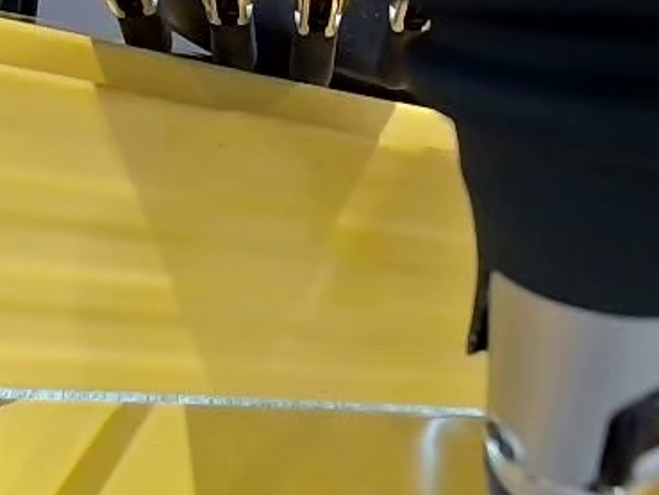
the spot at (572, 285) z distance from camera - 0.068 meters.
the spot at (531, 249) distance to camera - 0.069 meters.
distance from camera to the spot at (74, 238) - 0.094 meters.
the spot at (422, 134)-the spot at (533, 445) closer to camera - The spot at (533, 445).
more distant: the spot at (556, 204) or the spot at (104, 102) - The spot at (104, 102).
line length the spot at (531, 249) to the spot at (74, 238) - 0.073 meters.
